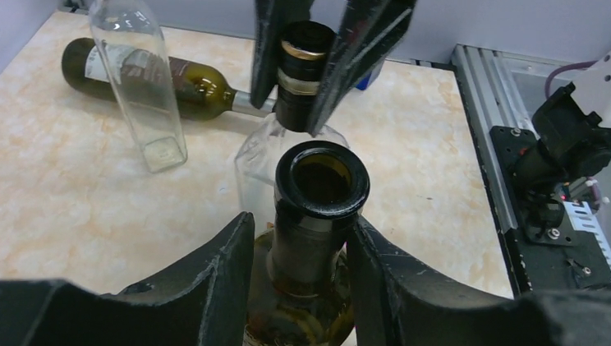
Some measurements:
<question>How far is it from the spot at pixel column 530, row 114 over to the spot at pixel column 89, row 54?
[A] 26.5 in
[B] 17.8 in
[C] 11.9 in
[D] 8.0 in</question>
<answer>A</answer>
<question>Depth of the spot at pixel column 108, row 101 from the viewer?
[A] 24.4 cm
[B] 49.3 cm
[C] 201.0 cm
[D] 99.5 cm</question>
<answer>B</answer>
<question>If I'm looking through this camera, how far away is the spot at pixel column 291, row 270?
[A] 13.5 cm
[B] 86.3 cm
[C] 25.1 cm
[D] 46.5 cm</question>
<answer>A</answer>
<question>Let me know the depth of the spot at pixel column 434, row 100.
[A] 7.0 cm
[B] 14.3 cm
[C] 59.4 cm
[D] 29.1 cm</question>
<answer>C</answer>
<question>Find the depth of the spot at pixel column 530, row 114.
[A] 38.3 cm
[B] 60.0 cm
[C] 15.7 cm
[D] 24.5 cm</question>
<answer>B</answer>
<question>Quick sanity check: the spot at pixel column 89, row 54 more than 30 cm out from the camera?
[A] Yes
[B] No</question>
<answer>A</answer>
